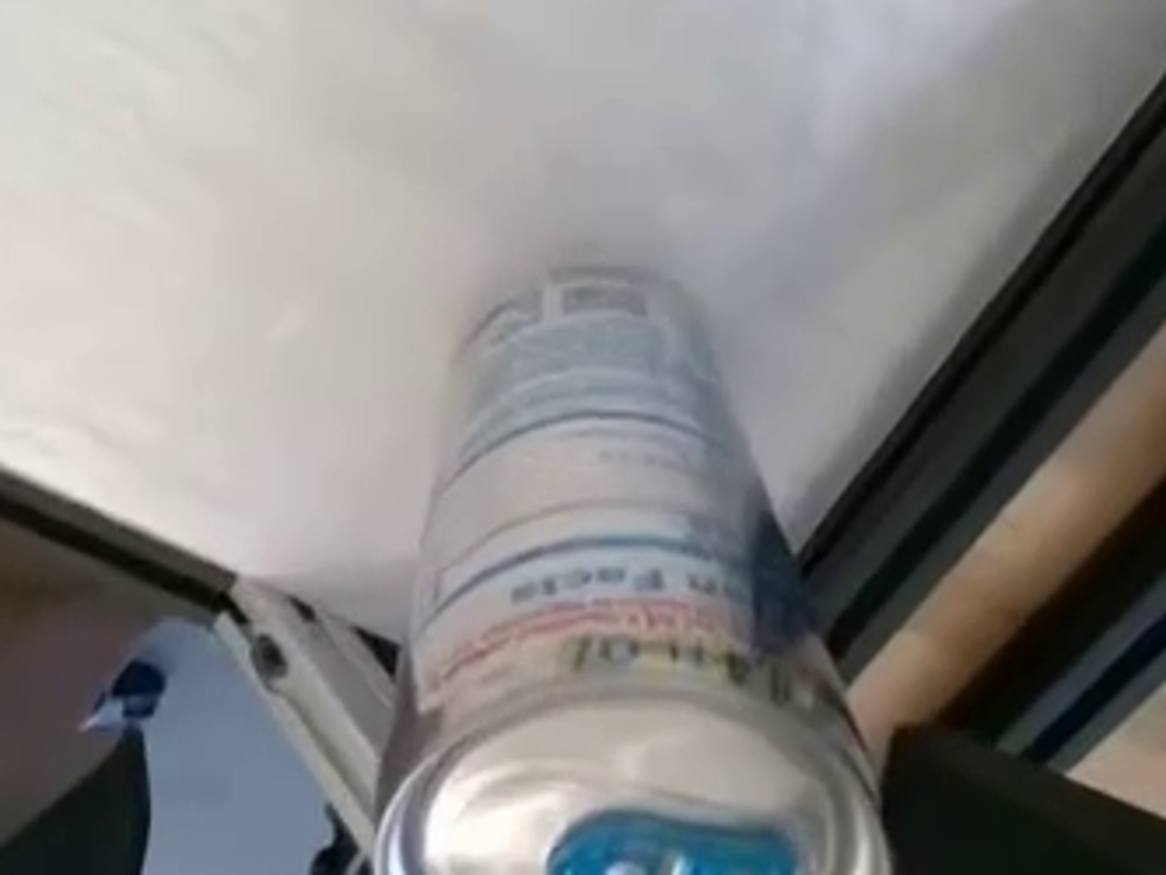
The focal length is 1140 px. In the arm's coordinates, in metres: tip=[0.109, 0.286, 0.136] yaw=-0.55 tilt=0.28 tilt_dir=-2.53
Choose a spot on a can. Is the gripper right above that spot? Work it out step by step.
Can: pixel (628, 824)
Going straight down, the gripper lands at: (537, 772)
Error right in the image ~ 0.009 m
Error up in the image ~ -0.004 m
Image right, in the arm's axes = (cos(yaw), sin(yaw)) = (cos(-0.55), sin(-0.55)) = (0.853, -0.523)
Image up, in the arm's axes = (-sin(yaw), cos(yaw)) = (0.523, 0.853)
Move = error right * image right + error up * image up = 0.009 * (0.853, -0.523) + (-0.004) * (0.523, 0.853) = (0.006, -0.008) m
Target = tip + move = (0.109, 0.286) + (0.006, -0.008) = (0.115, 0.278) m
Length of the move = sqrt(0.006**2 + (-0.008)**2) = 0.010 m
Lined up (within 0.02 m)? 0.010 < 0.02, so yes
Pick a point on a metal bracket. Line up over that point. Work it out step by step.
Metal bracket: pixel (302, 652)
Going straight down, the gripper lands at: (537, 772)
Error right in the image ~ -0.051 m
Error up in the image ~ -0.081 m (measured parallel to the ground, though from here the point appears above the landing spot)
Image right, in the arm's axes = (cos(yaw), sin(yaw)) = (cos(-0.55), sin(-0.55)) = (0.853, -0.523)
Image up, in the arm's axes = (-sin(yaw), cos(yaw)) = (0.523, 0.853)
Move = error right * image right + error up * image up = -0.051 * (0.853, -0.523) + (-0.081) * (0.523, 0.853) = (-0.086, -0.042) m
Target = tip + move = (0.109, 0.286) + (-0.086, -0.042) = (0.023, 0.244) m
Length of the move = sqrt((-0.086)**2 + (-0.042)**2) = 0.096 m
Lined up to begin with (within 0.02 m)? 0.096 >= 0.02, so no
